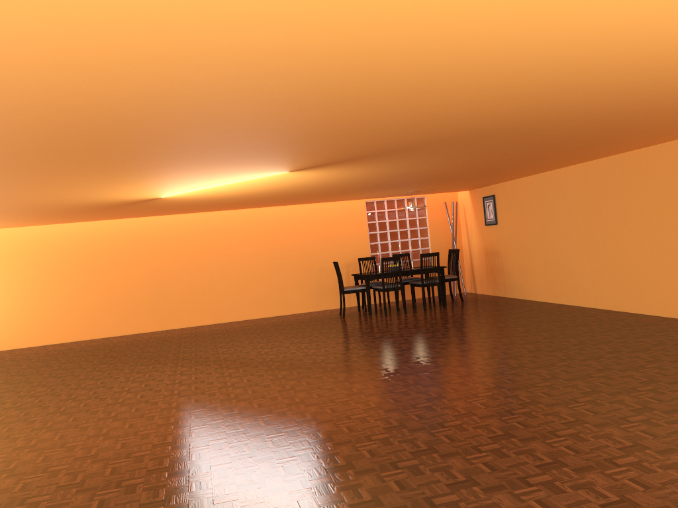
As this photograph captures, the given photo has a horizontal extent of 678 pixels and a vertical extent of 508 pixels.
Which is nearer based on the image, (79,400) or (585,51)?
(585,51)

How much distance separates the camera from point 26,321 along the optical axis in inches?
334

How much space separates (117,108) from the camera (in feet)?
8.19

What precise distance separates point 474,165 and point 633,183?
1.71 m

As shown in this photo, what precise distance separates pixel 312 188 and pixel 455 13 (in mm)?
5028

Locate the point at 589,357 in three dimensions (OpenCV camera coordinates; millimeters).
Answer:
(1910, 790, 4476)

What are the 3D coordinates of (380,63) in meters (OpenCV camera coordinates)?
(0.16, -0.72, 2.22)

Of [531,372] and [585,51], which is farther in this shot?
[531,372]

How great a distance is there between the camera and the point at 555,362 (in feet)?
14.5

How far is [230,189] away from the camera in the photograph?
6.01m

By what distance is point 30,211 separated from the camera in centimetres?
621

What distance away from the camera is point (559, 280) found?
7542 millimetres

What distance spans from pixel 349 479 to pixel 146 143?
2.08 metres

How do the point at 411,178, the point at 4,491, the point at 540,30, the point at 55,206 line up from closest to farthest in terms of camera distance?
1. the point at 540,30
2. the point at 4,491
3. the point at 55,206
4. the point at 411,178

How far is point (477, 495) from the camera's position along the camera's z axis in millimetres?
2329

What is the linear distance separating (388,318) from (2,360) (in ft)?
16.3

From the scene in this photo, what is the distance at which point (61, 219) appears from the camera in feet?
25.0

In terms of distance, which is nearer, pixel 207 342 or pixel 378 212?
pixel 207 342

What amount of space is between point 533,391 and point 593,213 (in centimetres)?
376

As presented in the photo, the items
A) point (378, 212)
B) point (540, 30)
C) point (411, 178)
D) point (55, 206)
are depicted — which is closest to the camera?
point (540, 30)

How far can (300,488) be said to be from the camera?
2.57m

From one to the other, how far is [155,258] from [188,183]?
13.3 ft

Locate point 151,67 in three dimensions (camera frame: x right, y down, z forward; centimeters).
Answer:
(-64, -64, 201)
